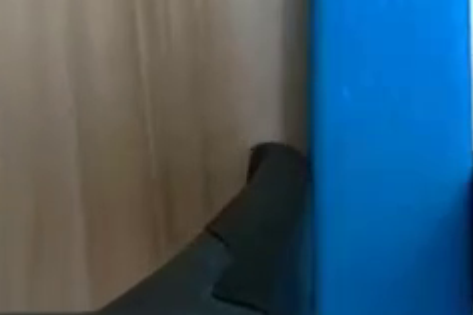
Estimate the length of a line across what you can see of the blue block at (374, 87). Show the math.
Actual span ≈ 2.4 cm
Edges: (311, 87), (469, 87)
Span in the image = 469 − 311 = 158 px
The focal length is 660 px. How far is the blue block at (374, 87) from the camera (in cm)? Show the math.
Depth = focal length × actual span / span in the image = 660 × 2.4 / 158 = 10.0 cm
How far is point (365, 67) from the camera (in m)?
0.10
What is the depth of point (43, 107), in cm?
10.4
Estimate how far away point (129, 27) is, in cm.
10.5
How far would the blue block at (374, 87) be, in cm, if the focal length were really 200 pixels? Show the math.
Depth = focal length × actual span / span in the image = 200 × 2.4 / 158 = 3.0 cm
